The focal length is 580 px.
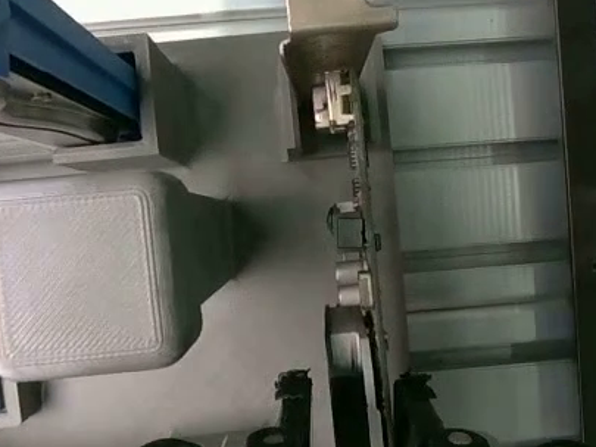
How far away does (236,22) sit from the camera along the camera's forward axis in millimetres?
225

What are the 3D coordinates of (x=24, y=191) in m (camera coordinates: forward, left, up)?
(0.081, 0.038, 0.004)

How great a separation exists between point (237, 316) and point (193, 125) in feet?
0.244

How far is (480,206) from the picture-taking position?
8.79 inches

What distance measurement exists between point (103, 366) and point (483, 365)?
0.178 metres

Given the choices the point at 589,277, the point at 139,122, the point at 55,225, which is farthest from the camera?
the point at 589,277

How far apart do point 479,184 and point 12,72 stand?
168mm

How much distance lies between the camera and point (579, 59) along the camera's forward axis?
204 mm

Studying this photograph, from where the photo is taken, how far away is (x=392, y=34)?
0.223 m

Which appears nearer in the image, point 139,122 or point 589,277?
point 139,122

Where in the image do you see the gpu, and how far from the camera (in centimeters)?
(367, 252), 14.5 centimeters

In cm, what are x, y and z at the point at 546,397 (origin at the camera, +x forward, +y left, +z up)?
(22.3, -9.8, -6.9)

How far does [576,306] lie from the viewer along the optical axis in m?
0.210

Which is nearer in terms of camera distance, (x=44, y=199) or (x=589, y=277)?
(x=44, y=199)

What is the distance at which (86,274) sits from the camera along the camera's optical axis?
0.080 m

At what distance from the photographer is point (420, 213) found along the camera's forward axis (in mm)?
224

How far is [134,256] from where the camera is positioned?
3.15 inches

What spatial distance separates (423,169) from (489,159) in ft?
0.086
